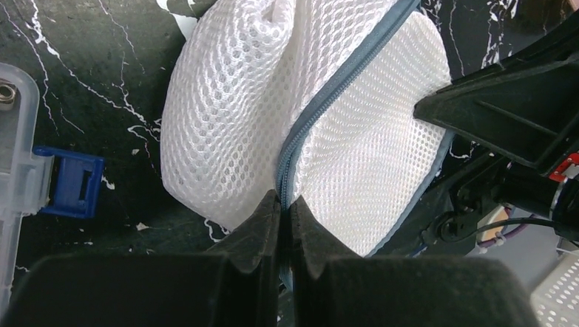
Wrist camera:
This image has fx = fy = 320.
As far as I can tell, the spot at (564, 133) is 17.9 cm from the camera.
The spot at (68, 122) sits 14.4 cm from the camera.
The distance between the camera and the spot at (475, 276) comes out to 3.2 cm.
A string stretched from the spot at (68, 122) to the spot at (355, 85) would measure 13.4 cm.
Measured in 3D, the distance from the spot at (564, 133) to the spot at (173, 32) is 22.0 cm.
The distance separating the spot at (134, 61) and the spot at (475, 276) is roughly 16.2 cm.
